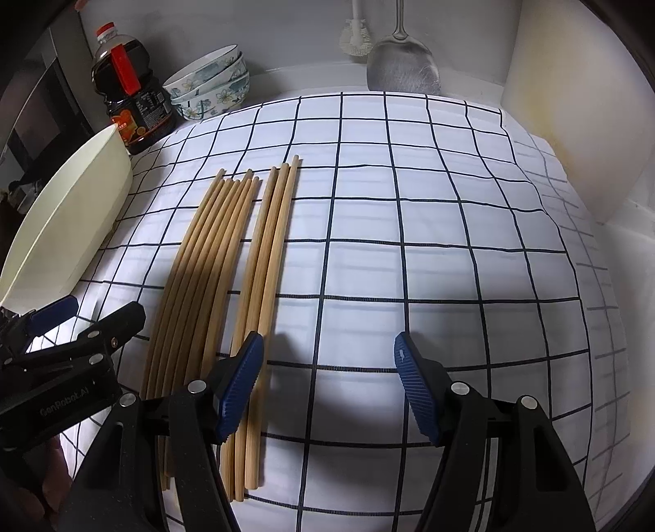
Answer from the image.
(1) How much distance separates the camera from the point at x=204, y=399?
Solution: 2.8 inches.
(2) Estimate depth: the point at x=224, y=256.
Solution: 6.3 inches.
(3) What's the z-distance of the point at x=277, y=481 from the camera?
Solution: 3.7 inches.
(4) Please identify which of the point at x=224, y=258 and the point at x=251, y=92 is nearest the camera.
Solution: The point at x=224, y=258.
